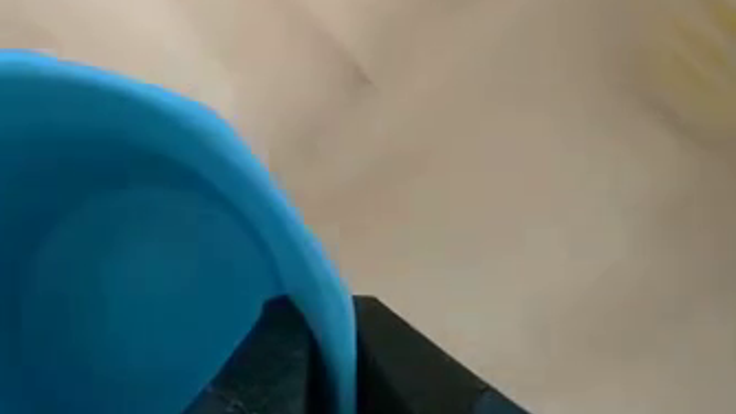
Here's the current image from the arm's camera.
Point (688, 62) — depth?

Roughly 25.8 cm

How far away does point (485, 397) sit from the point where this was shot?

Roughly 7.6 cm

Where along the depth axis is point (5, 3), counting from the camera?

Roughly 29.6 cm

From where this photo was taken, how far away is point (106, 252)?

Roughly 13.6 cm

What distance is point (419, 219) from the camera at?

Roughly 26.0 cm

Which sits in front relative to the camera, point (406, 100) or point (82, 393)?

Point (82, 393)

